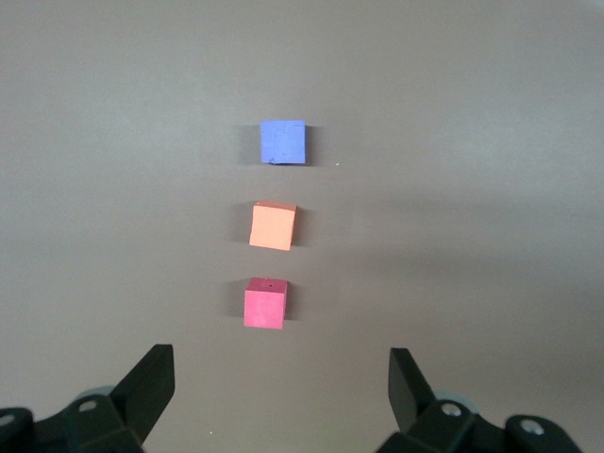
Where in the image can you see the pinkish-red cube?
(266, 303)

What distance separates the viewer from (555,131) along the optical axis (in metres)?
0.556

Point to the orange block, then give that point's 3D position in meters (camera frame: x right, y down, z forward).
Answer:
(274, 225), at (-0.045, -0.008, 0.530)

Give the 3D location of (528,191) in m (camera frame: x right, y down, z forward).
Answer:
(0.354, -0.062, 0.574)

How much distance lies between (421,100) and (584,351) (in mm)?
508

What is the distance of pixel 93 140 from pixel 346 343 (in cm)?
52.9

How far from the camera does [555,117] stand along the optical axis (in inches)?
21.76

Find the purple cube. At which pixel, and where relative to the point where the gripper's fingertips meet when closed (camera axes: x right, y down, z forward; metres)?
(284, 142), offset (-0.018, -0.186, 0.348)

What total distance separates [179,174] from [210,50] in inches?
7.60

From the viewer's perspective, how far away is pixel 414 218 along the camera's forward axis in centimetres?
58.5

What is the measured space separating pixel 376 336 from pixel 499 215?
282mm

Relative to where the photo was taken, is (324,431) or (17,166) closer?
(17,166)

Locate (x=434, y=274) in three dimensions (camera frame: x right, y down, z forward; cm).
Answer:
(21.3, 7.2, 60.1)

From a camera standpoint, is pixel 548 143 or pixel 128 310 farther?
pixel 128 310

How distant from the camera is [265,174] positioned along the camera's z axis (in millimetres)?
579

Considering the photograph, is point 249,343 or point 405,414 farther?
point 249,343

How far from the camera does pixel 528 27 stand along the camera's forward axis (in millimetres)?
531

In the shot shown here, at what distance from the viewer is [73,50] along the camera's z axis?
0.550 metres

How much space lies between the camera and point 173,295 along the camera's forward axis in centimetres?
61.9

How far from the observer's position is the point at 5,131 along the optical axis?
22.57 inches
